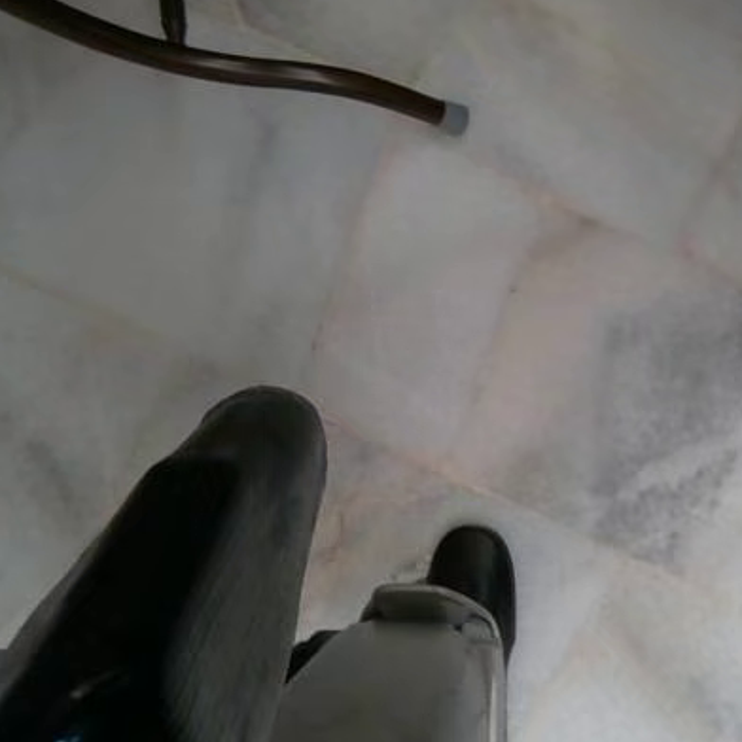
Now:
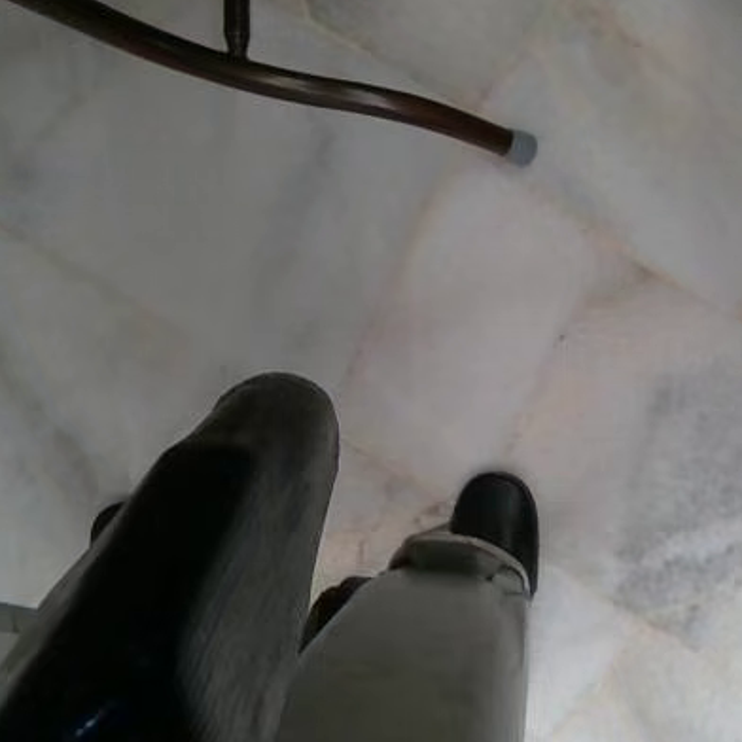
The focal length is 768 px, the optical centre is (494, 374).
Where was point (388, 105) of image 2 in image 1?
[326, 79]
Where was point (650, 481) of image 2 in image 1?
[614, 416]
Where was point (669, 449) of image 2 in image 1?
[628, 383]
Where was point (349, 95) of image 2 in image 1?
[287, 73]
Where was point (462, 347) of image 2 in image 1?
[419, 310]
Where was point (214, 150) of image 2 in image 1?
[162, 154]
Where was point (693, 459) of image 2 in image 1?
[653, 389]
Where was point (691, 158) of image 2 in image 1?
[614, 111]
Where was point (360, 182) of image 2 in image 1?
[305, 168]
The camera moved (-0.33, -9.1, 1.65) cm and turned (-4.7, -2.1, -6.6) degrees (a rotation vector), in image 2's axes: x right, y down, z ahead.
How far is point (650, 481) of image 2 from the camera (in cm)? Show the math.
Same point in image 1: (614, 416)
Lens distortion: small
With the camera's turn undone = (614, 416) rotated by (4.7, 2.1, 6.6) degrees = (641, 368)
Parallax in y = 368 - 481 = -113 px
Pixels from centre = 368 - 374 = -6 px
Depth = (focal length × move down - pixels from centre × move ahead) / parallax = (768 × (-9.1) - (-6) × 1.65) / (-113) = (-6988.8 - (-9.9)) / (-113) = -6978.9 / (-113) = 61.8 cm
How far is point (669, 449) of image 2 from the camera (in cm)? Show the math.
Same point in image 1: (628, 383)
Lens distortion: small
With the camera's turn undone = (628, 383) rotated by (4.7, 2.1, 6.6) degrees = (659, 337)
Parallax in y = 337 - 449 = -112 px
Pixels from centre = 337 - 374 = -37 px
Depth = (focal length × move down - pixels from centre × move ahead) / parallax = (768 × (-9.1) - (-37) × 1.65) / (-112) = (-6988.8 - (-61.05)) / (-112) = -6927.75 / (-112) = 61.9 cm
